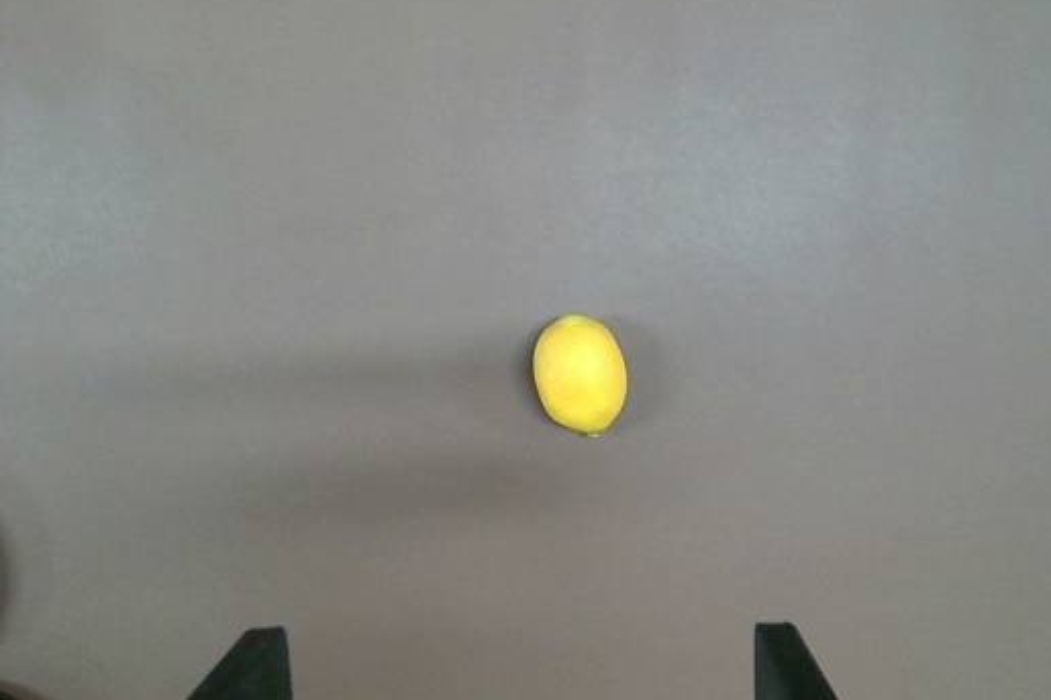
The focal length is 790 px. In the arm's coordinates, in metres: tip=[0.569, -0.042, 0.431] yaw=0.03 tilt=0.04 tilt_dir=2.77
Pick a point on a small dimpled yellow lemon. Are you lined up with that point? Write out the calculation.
Small dimpled yellow lemon: at (580, 372)
Spot straight below the gripper: (578, 378)
Gap right in the picture ≈ 0.001 m
Gap up in the picture ≈ 0.004 m
Picture right, in the arm's axes = (cos(yaw), sin(yaw)) = (cos(0.03), sin(0.03)) = (1.000, 0.030)
Picture up, in the arm's axes = (-sin(yaw), cos(yaw)) = (-0.030, 1.000)
Move = gap right × picture right + gap up × picture up = 0.001 × (1.000, 0.030) + 0.004 × (-0.030, 1.000) = (0.001, 0.004) m
New position = tip + move = (0.569, -0.042) + (0.001, 0.004) = (0.570, -0.038) m
Length of the move = √(0.001² + 0.004²) = 0.004 m
Lined up (within 0.02 m)? 0.004 < 0.02, so yes
